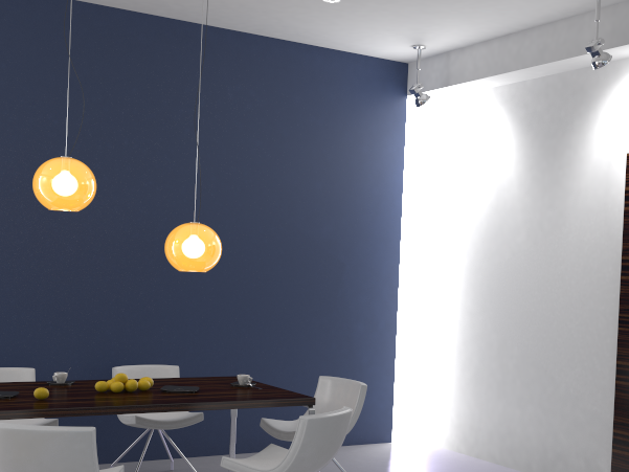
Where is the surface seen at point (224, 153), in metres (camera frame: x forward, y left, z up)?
(7.68, 0.73, 0.67)

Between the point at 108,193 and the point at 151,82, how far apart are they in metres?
0.94

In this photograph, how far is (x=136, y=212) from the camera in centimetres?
730

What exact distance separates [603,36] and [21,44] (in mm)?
4166

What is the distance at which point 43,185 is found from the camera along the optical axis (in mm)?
5339

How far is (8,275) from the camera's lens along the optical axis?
681cm

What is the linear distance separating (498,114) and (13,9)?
3932mm

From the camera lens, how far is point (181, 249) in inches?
225

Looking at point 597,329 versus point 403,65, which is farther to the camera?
point 403,65

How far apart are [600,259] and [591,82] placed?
135cm

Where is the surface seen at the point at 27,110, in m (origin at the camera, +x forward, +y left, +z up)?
(6.90, 2.09, 0.91)

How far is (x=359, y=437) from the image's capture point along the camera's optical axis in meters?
8.31

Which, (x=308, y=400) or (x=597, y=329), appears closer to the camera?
(x=308, y=400)

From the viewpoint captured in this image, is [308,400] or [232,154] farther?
[232,154]

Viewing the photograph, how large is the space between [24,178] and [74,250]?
64 centimetres

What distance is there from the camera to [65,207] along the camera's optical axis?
5398mm

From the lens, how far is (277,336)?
7904 mm

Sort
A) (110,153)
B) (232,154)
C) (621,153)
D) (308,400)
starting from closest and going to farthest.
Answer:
(308,400) → (621,153) → (110,153) → (232,154)

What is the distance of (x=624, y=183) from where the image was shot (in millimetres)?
6694

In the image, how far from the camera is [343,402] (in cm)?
648

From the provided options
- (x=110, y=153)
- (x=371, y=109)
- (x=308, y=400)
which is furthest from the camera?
(x=371, y=109)

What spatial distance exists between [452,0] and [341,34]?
1313 millimetres

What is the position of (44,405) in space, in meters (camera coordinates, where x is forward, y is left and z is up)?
(4.98, 1.45, -0.91)
